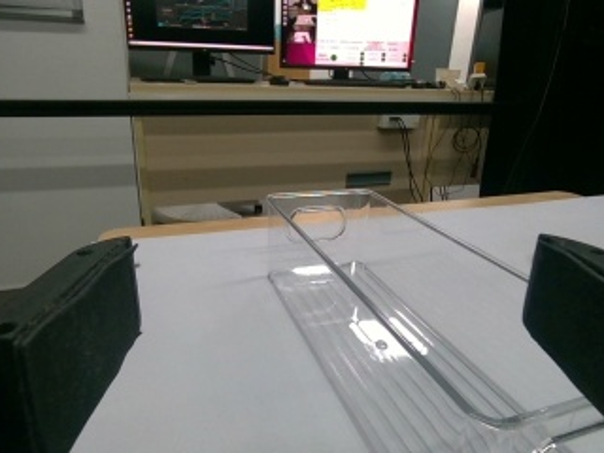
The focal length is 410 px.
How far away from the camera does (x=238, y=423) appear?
213 mm

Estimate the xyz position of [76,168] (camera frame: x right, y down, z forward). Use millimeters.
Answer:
(-727, -185, 1283)

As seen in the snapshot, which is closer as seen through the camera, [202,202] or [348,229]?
[348,229]

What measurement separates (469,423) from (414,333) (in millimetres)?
166

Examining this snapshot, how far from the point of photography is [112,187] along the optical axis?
1.344 meters

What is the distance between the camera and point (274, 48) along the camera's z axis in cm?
175.5

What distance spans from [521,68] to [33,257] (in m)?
1.826

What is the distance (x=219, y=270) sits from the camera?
374 millimetres

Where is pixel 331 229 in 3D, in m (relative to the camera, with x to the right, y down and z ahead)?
(0.024, 0.002, 0.347)

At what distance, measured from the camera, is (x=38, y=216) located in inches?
50.58

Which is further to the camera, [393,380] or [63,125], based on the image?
[63,125]

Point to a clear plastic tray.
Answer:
[376,327]

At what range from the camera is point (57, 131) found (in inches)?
48.29

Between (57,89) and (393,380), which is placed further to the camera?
(57,89)

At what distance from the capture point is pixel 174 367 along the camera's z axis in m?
0.252

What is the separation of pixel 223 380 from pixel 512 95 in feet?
5.384

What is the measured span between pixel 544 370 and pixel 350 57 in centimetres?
180.3

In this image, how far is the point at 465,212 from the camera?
1.849ft
